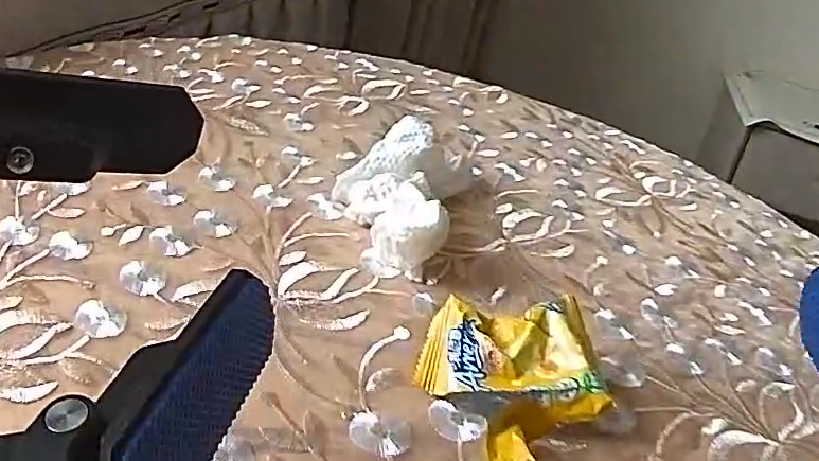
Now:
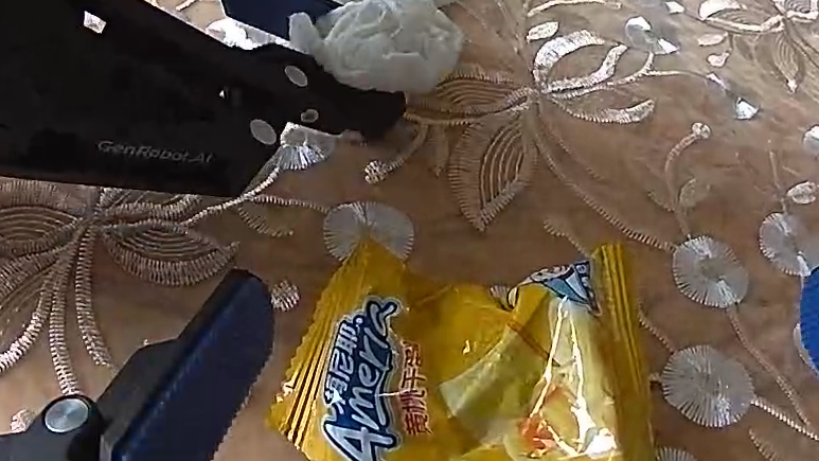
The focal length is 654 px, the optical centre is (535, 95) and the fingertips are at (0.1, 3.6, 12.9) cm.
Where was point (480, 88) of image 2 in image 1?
[475, 239]
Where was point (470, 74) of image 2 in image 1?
[464, 230]
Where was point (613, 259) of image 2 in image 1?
[570, 301]
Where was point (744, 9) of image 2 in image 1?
[625, 192]
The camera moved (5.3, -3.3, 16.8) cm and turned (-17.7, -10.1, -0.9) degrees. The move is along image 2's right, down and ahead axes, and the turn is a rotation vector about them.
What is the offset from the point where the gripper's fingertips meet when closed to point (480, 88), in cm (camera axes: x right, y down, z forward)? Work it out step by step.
Match in image 1: (475, 239)
Lens distortion: small
Without the rotation = (475, 239) rotated by (17.7, 10.1, 0.9) degrees = (591, 34)
Parallax in x = 591 − 480 = 111 px
Pixels from centre = 591 − 535 = 56 px
Depth = (focal length × move right − pixels from centre × move ahead) / parallax = (654 × 5.3 − 56 × 16.8) / 111 = (3466.2 − 940.8) / 111 = 2525.4 / 111 = 22.8 cm
Right of the camera = (x − centre x) × depth / focal length = (480 − 535) × 22.8 / 654 = -1.9 cm
Down from the camera = (y − centre y) × depth / focal length = (88 − 95) × 22.8 / 654 = -0.2 cm
From the fingertips = (right, down, depth) − fingertips = (-1.9, -0.2, 22.8) − (0.1, 3.6, 12.9) = (-2.0, -3.8, 9.9) cm
Would the fingertips close on that exact spot? no
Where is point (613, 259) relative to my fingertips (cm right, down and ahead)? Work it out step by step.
Match in image 1: (570, 301)
Lens distortion: small
Without the rotation = (570, 301) rotated by (17.7, 10.1, 0.9) degrees = (683, 96)
Parallax in y = 96 − 259 = -163 px
Pixels from centre = 96 − 95 = 1 px
Depth = (focal length × move down − pixels from centre × move ahead) / parallax = (654 × (-3.3) − 1 × 16.8) / (-163) = (-2158.2 − 16.8) / (-163) = -2175 / (-163) = 13.3 cm
Right of the camera = (x − centre x) × depth / focal length = (613 − 535) × 13.3 / 654 = 1.6 cm
Down from the camera = (y − centre y) × depth / focal length = (259 − 95) × 13.3 / 654 = 3.3 cm
From the fingertips = (right, down, depth) − fingertips = (1.6, 3.3, 13.3) − (0.1, 3.6, 12.9) = (1.5, -0.3, 0.4) cm
Would the fingertips close on that exact spot? maybe
